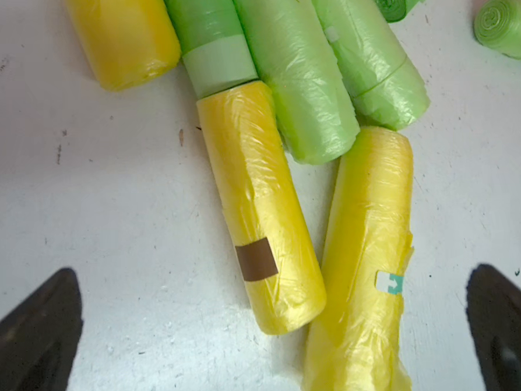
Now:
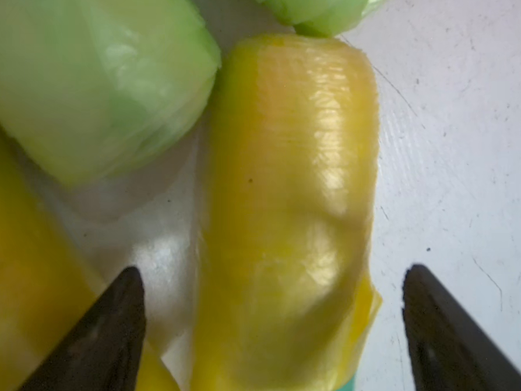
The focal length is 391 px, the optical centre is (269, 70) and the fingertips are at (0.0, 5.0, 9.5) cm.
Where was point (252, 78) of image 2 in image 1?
[369, 137]
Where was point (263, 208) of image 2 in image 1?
[371, 188]
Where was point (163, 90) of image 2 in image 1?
[346, 132]
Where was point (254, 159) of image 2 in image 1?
[369, 166]
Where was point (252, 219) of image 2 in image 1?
[366, 193]
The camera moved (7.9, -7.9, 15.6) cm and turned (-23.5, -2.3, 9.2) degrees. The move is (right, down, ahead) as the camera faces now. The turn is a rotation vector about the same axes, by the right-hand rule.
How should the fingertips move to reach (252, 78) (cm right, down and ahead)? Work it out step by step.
Match in image 1: (369, 137)
Lens distortion: small
Corrected for the turn = (369, 137) rotated by (23.5, 2.3, -9.2) degrees = (385, -44)
Parallax in x = 385 - 252 = 133 px
Pixels from centre = 385 - 269 = 116 px
Depth = (focal length * move right - pixels from centre * move ahead) / parallax = (391 * 7.9 - 116 * 15.6) / 133 = (3088.9 - 1809.6) / 133 = 1279.3 / 133 = 9.6 cm
Right of the camera = (x - centre x) * depth / focal length = (252 - 269) * 9.6 / 391 = -0.4 cm
Down from the camera = (y - centre y) * depth / focal length = (78 - 70) * 9.6 / 391 = 0.2 cm
Offset = (right, down, depth) - fingertips = (-0.4, 0.2, 9.6) - (0.0, 5.0, 9.5) = (-0.4, -4.8, 0.1) cm
Between the fingers? no
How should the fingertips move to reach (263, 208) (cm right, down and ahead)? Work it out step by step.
Match in image 1: (371, 188)
Lens distortion: small
Corrected for the turn = (371, 188) rotated by (23.5, 2.3, -9.2) degrees = (389, 6)
Parallax in y = 6 - 208 = -202 px
Pixels from centre = 6 - 70 = -64 px
Depth = (focal length * move down - pixels from centre * move ahead) / parallax = (391 * (-7.9) - (-64) * 15.6) / (-202) = (-3088.9 - (-998.4)) / (-202) = -2090.5 / (-202) = 10.3 cm
Right of the camera: about -0.2 cm
Down from the camera: about 3.4 cm
Offset = (right, down, depth) - fingertips = (-0.2, 3.4, 10.3) - (0.0, 5.0, 9.5) = (-0.2, -1.6, 0.8) cm
Between the fingers? maybe
